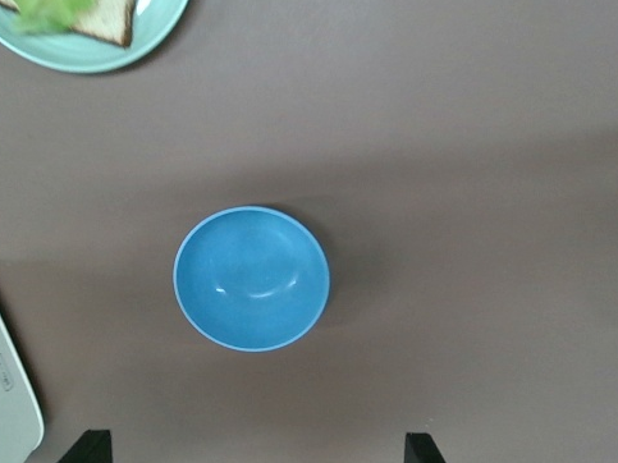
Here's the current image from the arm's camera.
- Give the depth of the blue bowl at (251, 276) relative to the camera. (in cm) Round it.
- 47 cm
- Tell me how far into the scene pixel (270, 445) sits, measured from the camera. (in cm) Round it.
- 54 cm
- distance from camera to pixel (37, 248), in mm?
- 463 mm
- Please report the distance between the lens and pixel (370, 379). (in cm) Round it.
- 52 cm
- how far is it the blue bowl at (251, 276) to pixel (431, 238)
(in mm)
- 175 mm
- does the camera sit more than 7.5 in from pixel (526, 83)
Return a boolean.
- true
